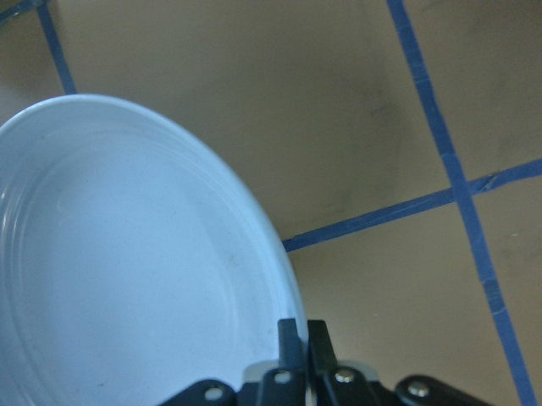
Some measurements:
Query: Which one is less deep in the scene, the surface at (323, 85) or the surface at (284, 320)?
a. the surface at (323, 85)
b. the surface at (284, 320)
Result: b. the surface at (284, 320)
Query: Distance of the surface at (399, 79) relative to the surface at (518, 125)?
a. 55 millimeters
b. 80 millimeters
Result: b. 80 millimeters
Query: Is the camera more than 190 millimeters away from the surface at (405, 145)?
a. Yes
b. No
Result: a. Yes
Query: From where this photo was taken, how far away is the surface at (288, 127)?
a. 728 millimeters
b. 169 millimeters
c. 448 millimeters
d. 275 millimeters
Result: d. 275 millimeters
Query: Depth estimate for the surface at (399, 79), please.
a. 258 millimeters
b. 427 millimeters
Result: a. 258 millimeters
